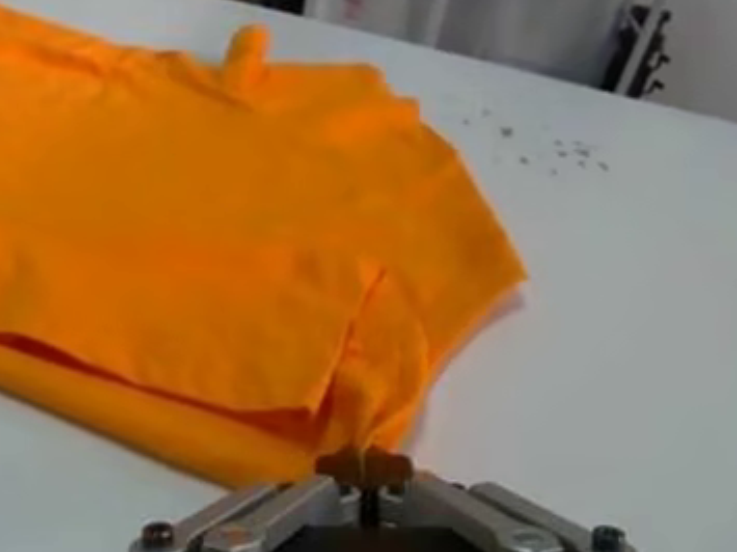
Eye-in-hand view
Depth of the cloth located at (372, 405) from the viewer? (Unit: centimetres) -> around 25 cm
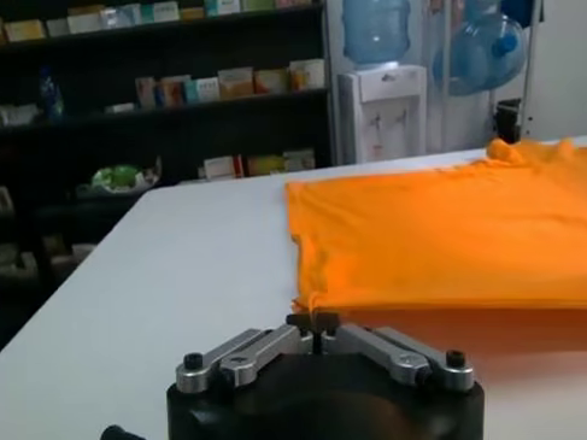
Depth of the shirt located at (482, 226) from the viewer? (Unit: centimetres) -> around 43 cm
